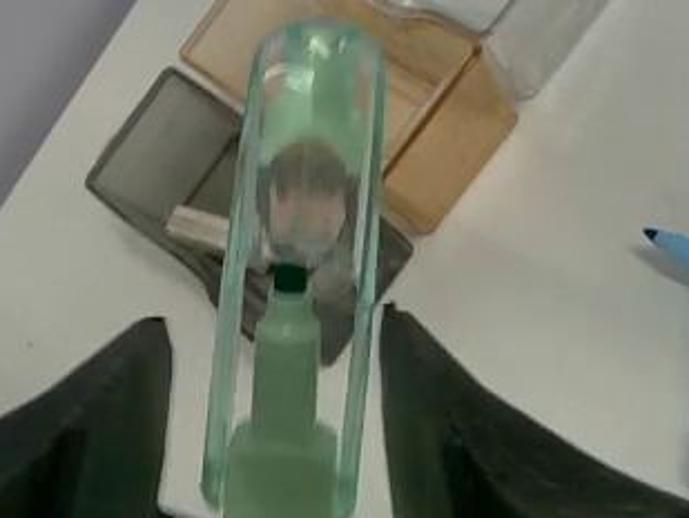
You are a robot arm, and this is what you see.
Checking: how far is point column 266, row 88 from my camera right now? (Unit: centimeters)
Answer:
14.3 centimeters
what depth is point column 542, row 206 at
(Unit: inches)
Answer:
15.9 inches
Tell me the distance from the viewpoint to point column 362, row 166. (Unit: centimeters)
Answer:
14.5 centimeters
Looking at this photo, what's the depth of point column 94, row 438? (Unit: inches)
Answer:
3.6 inches
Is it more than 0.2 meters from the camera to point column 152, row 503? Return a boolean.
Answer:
False
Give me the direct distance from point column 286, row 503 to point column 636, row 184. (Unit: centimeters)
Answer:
28.1 centimeters
